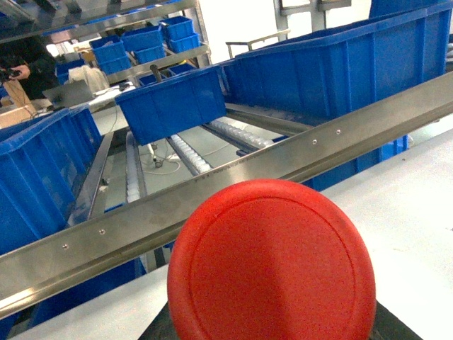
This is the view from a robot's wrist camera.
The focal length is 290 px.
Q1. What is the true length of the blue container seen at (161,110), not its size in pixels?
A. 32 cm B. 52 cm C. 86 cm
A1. A

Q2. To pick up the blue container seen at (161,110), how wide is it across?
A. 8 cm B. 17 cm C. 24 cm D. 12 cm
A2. B

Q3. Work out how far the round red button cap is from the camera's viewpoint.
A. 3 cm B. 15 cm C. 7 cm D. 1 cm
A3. C

